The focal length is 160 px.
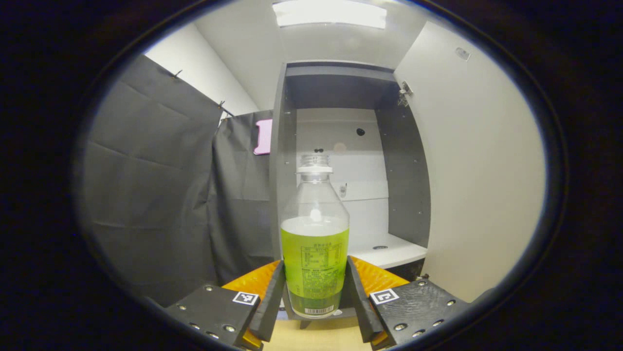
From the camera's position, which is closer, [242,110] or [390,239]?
[390,239]

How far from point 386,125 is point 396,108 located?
11.8 cm

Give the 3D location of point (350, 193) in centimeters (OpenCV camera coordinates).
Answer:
(15.7, 7.6, 59.0)

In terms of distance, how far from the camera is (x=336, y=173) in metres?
0.607

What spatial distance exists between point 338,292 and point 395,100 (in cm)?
60.2

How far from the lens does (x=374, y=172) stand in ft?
1.989

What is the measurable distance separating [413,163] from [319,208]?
414mm

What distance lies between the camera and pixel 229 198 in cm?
94.6

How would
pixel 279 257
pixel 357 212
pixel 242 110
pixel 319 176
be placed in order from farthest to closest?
pixel 242 110, pixel 357 212, pixel 279 257, pixel 319 176

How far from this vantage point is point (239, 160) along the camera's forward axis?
106.3 centimetres

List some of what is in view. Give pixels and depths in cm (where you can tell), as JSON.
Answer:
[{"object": "open cabinet", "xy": [336, 146], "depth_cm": 63.0}, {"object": "clear capless bottle", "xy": [315, 243]}, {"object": "cabinet door", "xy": [477, 165]}]

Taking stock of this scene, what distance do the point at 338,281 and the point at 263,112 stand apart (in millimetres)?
1422

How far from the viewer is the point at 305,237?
0.338 ft

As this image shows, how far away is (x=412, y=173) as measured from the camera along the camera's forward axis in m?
0.404

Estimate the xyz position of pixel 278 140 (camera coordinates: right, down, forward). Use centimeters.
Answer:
(-6.9, -8.8, 31.7)

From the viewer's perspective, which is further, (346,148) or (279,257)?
(346,148)

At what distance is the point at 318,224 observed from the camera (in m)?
0.108

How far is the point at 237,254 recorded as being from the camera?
0.829m
